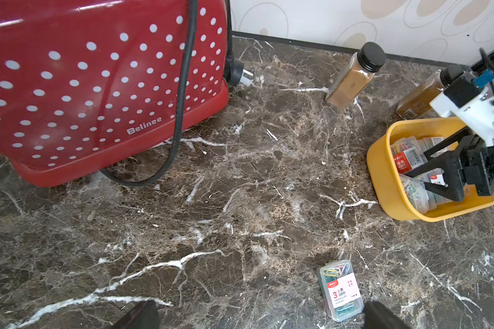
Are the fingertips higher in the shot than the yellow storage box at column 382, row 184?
no
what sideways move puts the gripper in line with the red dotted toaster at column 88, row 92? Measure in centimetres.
14.6 to the left
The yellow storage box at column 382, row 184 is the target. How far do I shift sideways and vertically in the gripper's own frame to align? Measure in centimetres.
21.2 to the right, 7.0 down
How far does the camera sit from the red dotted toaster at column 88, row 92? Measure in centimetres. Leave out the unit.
18.3
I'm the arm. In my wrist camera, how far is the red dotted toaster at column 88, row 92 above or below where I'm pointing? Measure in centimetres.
7.6 up
